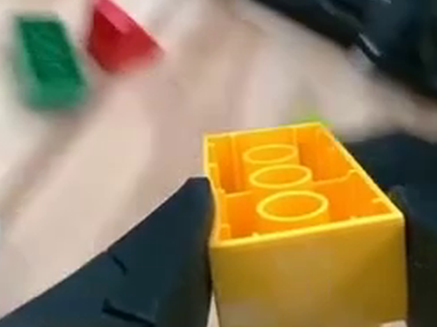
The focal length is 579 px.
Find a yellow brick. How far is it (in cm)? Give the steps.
Location: (296, 228)
Endpoints: (209, 248), (403, 227)
Apparent size = √((403 − 209)² + (248 − 227)²) = 195 px
Actual size ≈ 3.1 cm
Distance from the camera = focal length × actual size ÷ apparent size = 579 × 3.1 ÷ 195 = 9.2 cm
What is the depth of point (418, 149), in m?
0.186
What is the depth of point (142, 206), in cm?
33.2
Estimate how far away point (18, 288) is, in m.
0.272
